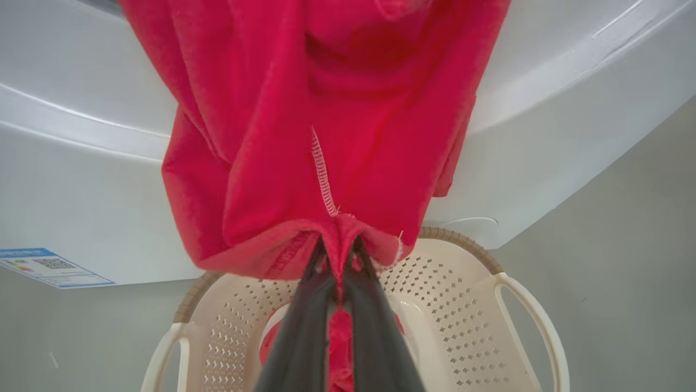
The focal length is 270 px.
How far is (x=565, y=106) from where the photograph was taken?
0.179m

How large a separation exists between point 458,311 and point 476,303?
3.3 cm

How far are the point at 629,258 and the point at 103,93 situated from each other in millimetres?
789

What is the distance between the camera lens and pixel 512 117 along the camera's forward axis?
0.602 feet

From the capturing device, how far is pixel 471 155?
21.6cm

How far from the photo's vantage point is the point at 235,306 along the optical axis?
267 mm

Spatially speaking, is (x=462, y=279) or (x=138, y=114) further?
(x=462, y=279)

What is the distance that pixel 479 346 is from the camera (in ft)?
0.912

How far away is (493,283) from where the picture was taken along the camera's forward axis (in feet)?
0.886

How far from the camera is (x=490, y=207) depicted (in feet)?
0.955

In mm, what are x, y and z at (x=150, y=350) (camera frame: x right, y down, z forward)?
(-221, 159, 285)

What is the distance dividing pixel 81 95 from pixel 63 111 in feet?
0.088

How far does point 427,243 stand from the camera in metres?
0.306

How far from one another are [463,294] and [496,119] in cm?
20.7

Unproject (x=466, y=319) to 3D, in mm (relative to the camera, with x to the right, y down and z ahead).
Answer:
(137, 129, 304)

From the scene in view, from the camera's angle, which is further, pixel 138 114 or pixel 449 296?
pixel 449 296

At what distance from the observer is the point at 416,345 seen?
33.6 centimetres

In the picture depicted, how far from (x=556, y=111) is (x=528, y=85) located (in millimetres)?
33

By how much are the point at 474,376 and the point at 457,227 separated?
16.3 cm

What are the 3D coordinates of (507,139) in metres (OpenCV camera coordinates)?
(0.123, -0.053, 0.202)
